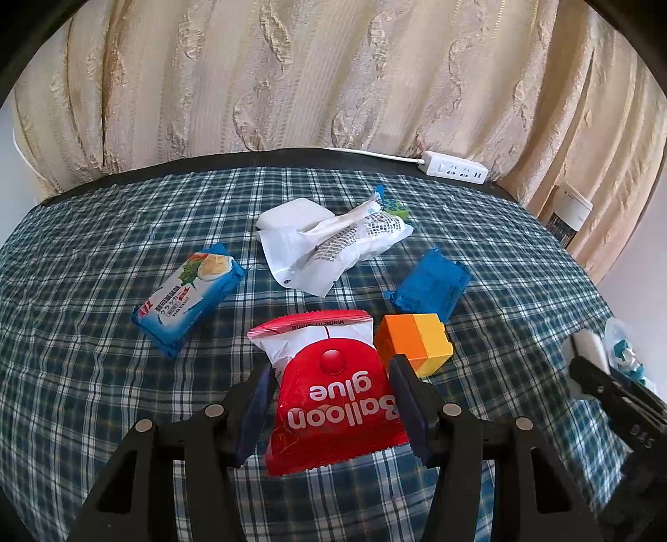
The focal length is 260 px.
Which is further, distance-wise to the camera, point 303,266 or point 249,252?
point 249,252

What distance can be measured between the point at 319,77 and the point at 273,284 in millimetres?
348

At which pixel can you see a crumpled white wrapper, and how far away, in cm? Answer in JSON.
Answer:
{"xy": [333, 245], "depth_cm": 18.1}

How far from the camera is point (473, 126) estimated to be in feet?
1.31

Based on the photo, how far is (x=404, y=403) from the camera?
88mm

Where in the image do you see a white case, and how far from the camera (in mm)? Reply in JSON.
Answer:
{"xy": [291, 214], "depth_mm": 216}

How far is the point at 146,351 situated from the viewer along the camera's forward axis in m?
0.14

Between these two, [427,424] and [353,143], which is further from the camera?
[353,143]

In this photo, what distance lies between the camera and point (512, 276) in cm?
26.1

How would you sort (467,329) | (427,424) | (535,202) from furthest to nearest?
(535,202), (467,329), (427,424)

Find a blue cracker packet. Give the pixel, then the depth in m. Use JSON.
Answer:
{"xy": [187, 292], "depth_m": 0.154}

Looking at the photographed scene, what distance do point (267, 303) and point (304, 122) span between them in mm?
348

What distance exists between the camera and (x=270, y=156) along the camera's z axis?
377 millimetres

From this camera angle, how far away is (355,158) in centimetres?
41.2

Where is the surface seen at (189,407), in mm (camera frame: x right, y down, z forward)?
(-86, 67, 123)

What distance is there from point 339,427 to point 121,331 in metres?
0.17

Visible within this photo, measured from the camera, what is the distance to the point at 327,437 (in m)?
0.09

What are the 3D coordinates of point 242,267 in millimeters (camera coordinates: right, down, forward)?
(-78, -22, 206)

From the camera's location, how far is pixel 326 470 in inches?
4.50

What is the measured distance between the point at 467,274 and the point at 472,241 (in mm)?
113

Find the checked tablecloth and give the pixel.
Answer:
[103, 396]
